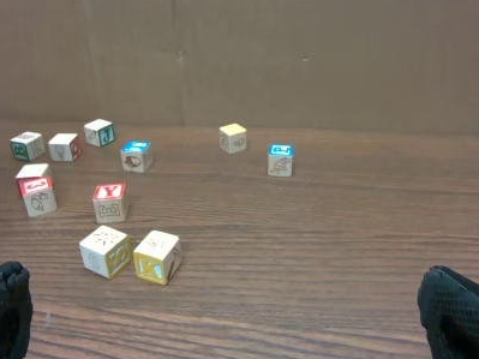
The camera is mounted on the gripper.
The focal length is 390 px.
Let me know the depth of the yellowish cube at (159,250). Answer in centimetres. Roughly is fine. 33 cm
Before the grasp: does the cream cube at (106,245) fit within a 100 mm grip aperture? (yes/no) Yes
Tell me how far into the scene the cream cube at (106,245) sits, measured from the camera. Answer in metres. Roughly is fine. 0.34 m
